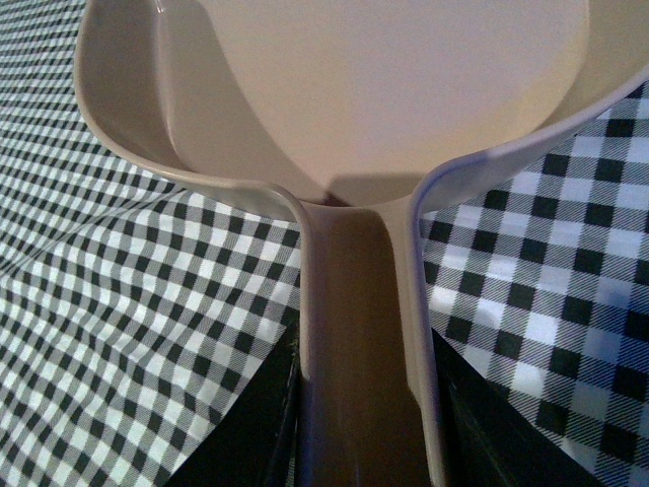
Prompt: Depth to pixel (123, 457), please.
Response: 223 millimeters.

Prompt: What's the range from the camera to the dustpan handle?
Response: 95 millimeters.

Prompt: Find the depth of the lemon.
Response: Not in this picture.

